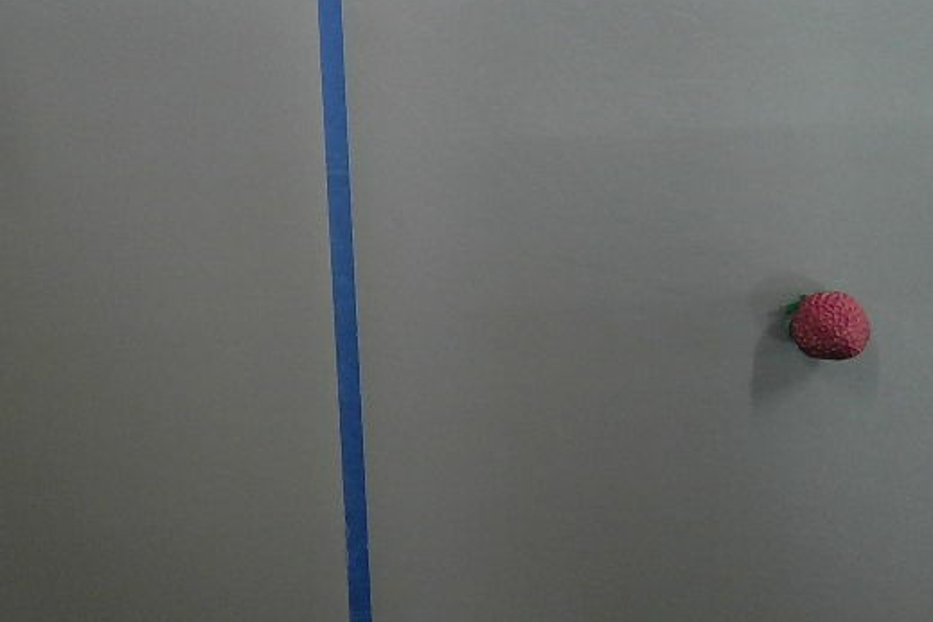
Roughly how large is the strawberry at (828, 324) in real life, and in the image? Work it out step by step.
Real size ≈ 2.9 cm
Opposite edges: (828, 292), (828, 358)
Apparent size = 358 - 292 = 66 px
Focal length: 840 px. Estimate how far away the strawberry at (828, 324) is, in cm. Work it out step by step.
Distance = focal length · real size / apparent size = 840 · 2.9 / 66 = 36.9 cm
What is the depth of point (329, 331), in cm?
36.1
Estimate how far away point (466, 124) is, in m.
0.36
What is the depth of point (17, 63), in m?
0.34
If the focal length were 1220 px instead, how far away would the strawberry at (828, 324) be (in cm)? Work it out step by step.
Distance = focal length · real size / apparent size = 1220 · 2.9 / 66 = 53.6 cm
